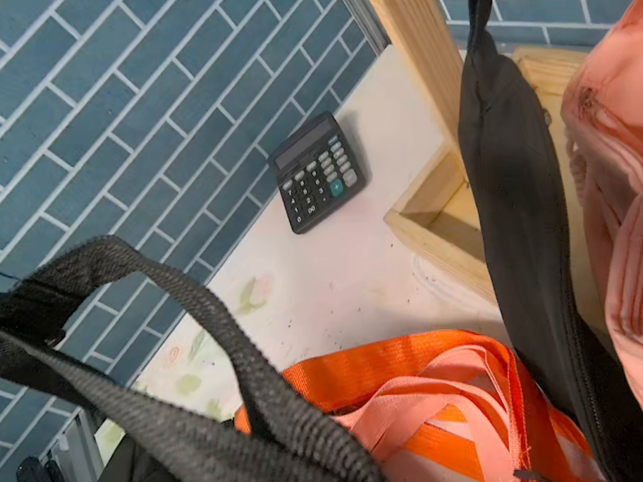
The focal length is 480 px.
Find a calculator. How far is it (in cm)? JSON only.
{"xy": [313, 163], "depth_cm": 65.8}
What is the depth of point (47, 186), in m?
0.589
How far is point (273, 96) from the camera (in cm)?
73.4
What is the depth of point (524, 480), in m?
0.311
